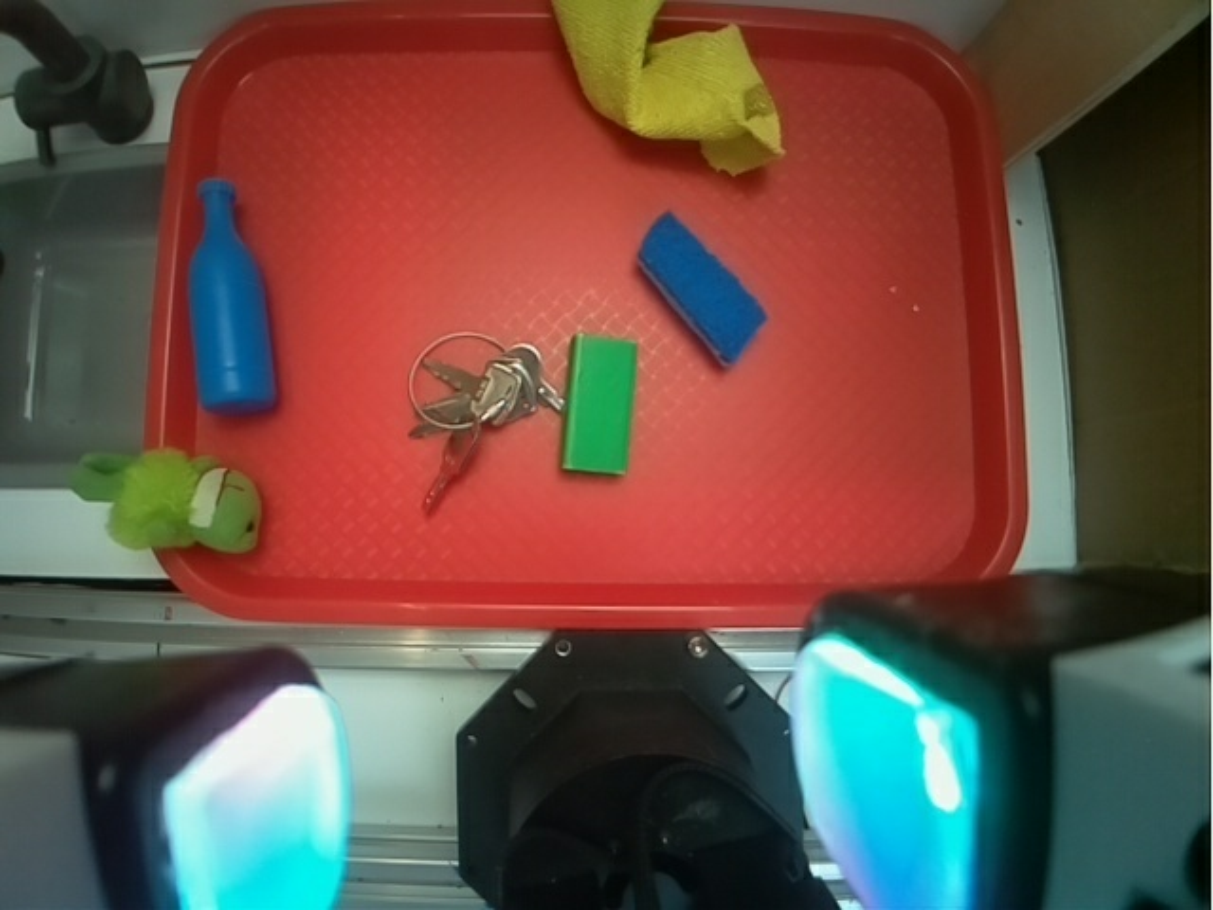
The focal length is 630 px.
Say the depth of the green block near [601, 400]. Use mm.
About 296 millimeters.
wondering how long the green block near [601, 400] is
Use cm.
It's 6.5 centimeters long.
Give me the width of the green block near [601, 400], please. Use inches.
I'd say 1.3 inches.
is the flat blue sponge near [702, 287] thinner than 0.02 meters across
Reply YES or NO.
NO
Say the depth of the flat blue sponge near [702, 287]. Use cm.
Approximately 29.7 centimeters.
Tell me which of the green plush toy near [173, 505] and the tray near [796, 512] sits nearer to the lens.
The green plush toy is closer.
